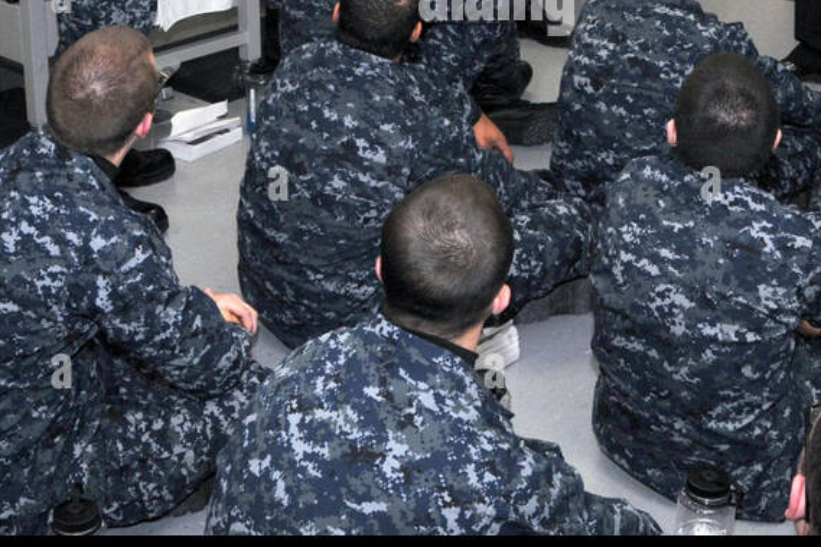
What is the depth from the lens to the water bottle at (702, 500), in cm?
227.9
